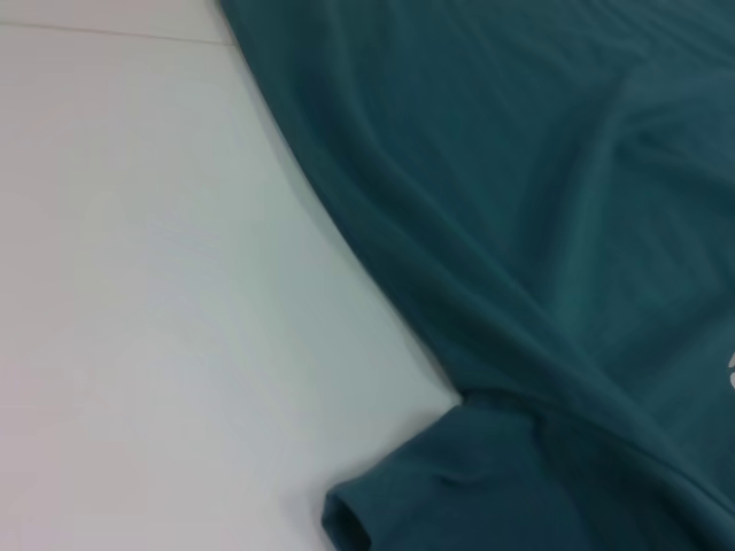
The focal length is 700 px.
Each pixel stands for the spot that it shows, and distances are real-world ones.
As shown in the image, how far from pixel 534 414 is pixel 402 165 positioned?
0.430ft

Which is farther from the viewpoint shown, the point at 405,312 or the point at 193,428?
the point at 405,312

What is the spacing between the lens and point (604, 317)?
0.295 meters

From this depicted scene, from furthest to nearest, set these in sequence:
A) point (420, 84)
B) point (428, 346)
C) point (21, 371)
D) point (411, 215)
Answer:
point (420, 84) → point (411, 215) → point (428, 346) → point (21, 371)

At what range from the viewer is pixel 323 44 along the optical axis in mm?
383

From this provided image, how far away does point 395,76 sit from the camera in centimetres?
38.4

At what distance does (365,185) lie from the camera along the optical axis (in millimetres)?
314

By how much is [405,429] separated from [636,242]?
0.581 feet

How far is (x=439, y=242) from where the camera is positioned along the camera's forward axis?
301 mm

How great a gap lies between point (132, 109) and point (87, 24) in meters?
0.065

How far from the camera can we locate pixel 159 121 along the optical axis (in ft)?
0.996

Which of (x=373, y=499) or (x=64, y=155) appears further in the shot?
(x=64, y=155)

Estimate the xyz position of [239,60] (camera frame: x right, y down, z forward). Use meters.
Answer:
(-0.061, -0.111, 0.354)

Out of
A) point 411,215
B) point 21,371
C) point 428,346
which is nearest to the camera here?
point 21,371

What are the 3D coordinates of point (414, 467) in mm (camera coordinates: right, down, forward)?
(17, 61, 227)

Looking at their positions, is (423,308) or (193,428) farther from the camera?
(423,308)

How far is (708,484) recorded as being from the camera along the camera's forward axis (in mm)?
235

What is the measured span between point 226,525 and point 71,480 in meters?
0.044

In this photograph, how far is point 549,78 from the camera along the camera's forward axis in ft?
1.444

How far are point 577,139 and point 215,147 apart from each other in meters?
0.209

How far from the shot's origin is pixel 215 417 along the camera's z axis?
0.715 ft

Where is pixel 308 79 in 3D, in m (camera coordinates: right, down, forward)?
(-0.027, -0.102, 0.358)

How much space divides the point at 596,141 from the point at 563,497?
0.760 ft
